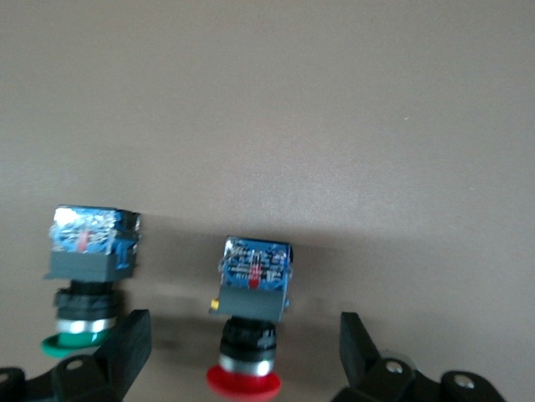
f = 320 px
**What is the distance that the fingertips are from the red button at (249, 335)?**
0.7 centimetres.

